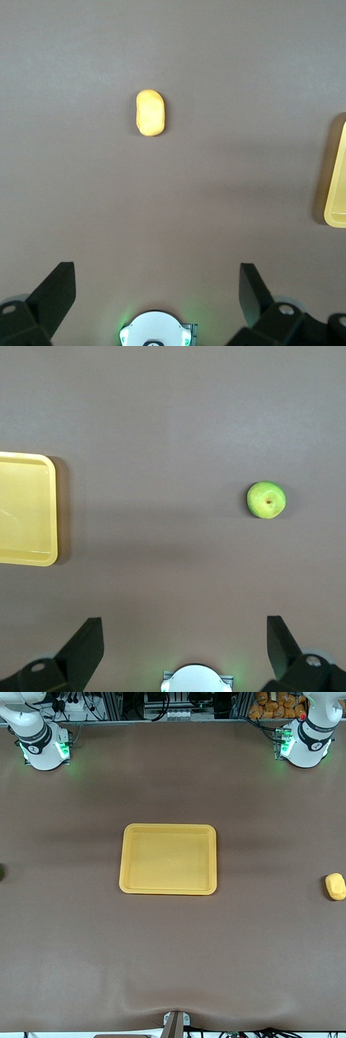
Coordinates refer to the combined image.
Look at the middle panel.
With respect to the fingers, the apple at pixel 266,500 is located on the right.
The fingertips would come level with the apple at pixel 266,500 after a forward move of 42 cm.
